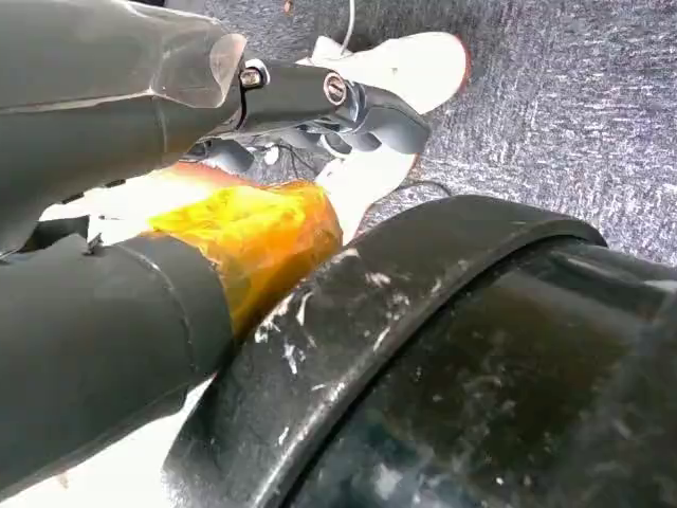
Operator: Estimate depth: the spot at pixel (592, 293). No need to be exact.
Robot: 3 inches.
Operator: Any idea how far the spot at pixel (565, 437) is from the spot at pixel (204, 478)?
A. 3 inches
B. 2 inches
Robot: B
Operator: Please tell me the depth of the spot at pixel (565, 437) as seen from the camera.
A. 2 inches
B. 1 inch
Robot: A
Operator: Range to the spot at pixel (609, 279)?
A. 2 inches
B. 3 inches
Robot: B
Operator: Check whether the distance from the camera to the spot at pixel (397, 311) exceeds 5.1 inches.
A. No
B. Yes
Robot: A
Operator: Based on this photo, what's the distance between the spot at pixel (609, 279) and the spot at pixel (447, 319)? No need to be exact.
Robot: 1 inch.
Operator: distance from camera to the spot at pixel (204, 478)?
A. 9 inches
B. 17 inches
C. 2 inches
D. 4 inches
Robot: C
